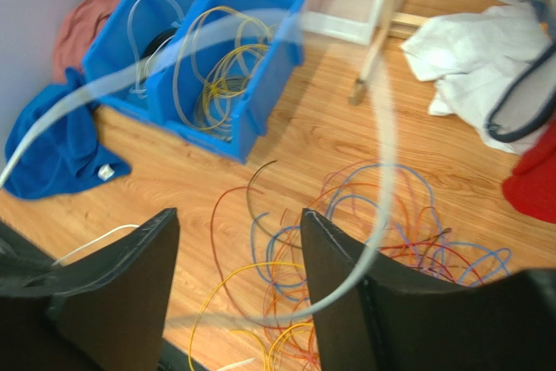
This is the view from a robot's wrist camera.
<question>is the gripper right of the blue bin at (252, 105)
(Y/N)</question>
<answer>N</answer>
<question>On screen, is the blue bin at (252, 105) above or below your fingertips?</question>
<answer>In the photo, the blue bin at (252, 105) is above the fingertips.</answer>
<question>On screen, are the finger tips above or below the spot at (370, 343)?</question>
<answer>In the frame, the finger tips are above the spot at (370, 343).</answer>
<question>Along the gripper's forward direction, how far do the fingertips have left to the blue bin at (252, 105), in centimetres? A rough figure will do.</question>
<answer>29 cm or so.</answer>
